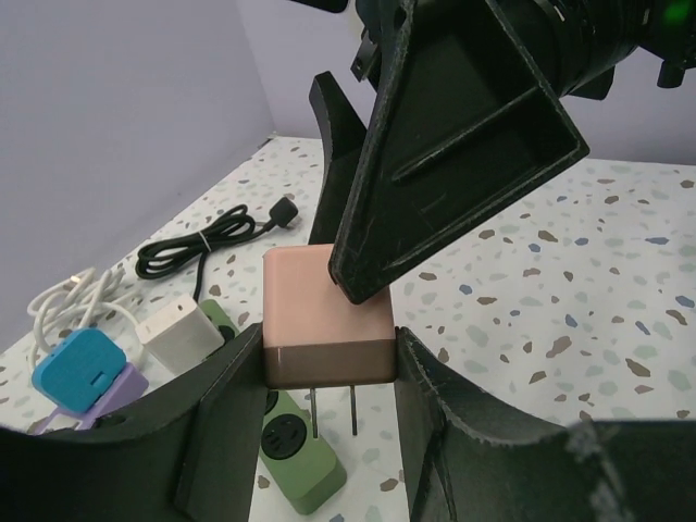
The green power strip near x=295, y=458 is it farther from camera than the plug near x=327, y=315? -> Yes.
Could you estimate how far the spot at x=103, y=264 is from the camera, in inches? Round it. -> The camera is separated from the spot at x=103, y=264 by 24 inches.
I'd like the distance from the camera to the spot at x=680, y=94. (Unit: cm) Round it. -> From the lens, the spot at x=680, y=94 is about 52 centimetres away.
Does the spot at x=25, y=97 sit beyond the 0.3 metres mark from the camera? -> Yes.
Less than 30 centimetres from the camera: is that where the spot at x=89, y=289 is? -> No.
